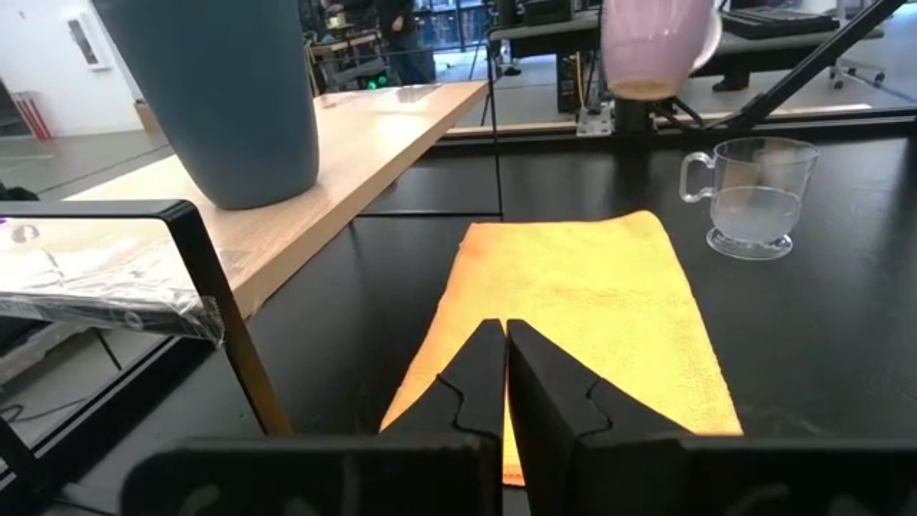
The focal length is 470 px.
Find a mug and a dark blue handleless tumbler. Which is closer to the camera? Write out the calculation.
Mug: pixel (762, 166), depth: about 35.5 cm
Dark blue handleless tumbler: pixel (211, 50), depth: about 17.6 cm
Depths: 17.6 < 35.5
Closer: dark blue handleless tumbler
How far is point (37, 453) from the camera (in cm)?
26.9
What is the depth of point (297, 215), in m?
0.202
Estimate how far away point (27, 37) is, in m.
4.171
